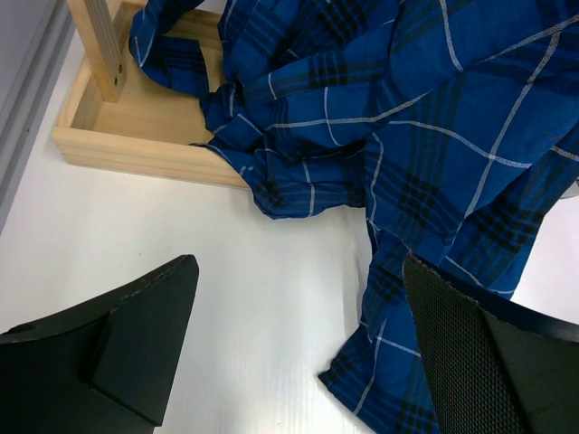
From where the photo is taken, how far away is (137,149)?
14.58 inches

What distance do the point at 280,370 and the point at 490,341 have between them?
12.15 inches

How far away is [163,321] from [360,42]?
25.2cm

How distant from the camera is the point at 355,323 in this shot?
391 millimetres

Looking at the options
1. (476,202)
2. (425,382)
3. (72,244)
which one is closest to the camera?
(476,202)

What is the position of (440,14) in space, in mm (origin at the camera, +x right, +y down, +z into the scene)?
(87, -121, 208)

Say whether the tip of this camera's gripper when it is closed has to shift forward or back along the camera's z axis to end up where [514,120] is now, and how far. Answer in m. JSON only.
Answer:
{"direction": "forward", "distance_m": 0.048}

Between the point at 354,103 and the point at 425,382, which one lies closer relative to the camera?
the point at 354,103

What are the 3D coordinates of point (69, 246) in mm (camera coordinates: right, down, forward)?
(-233, 30, 362)

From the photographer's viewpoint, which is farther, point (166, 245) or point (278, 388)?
point (166, 245)

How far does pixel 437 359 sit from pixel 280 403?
0.900 ft

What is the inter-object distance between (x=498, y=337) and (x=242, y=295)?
323 millimetres

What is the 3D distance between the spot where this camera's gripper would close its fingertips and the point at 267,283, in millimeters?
248

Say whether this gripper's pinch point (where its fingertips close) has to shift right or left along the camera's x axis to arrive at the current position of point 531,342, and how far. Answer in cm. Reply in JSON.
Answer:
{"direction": "right", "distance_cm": 4.3}

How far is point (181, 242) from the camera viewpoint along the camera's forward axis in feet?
1.274

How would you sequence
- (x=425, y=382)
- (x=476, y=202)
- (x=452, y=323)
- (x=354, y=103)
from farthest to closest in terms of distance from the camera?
1. (x=425, y=382)
2. (x=354, y=103)
3. (x=476, y=202)
4. (x=452, y=323)

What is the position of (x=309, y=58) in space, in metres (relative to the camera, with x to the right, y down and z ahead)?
(0.014, -0.139, 0.306)

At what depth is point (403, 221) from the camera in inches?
12.40

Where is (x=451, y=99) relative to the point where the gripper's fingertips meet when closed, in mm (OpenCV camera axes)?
(99, -94, 73)

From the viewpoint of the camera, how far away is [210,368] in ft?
1.125

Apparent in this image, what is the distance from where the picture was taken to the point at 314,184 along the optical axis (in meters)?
0.369

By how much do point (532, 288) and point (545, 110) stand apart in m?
0.356

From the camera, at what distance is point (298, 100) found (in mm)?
319

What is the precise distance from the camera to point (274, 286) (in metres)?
0.390

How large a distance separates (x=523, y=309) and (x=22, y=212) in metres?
0.443

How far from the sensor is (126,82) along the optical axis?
45.5cm

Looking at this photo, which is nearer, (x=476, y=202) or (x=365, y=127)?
(x=476, y=202)
